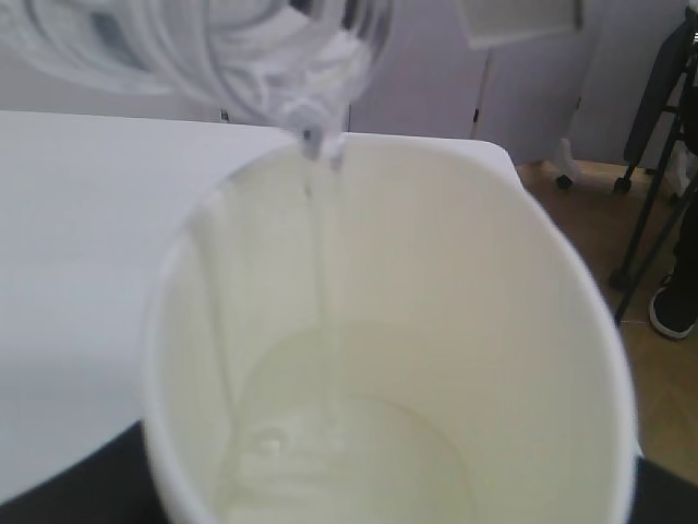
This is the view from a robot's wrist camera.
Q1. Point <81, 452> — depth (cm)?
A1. That's 25.3 centimeters.

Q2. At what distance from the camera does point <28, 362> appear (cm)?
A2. Estimated at 29.2 centimeters.

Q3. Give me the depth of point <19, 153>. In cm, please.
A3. Somewhere near 47.0 centimeters.

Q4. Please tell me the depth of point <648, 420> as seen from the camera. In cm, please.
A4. Close to 93.4 centimeters.

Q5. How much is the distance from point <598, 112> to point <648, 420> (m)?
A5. Around 0.771 meters.

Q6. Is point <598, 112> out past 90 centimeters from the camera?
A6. yes

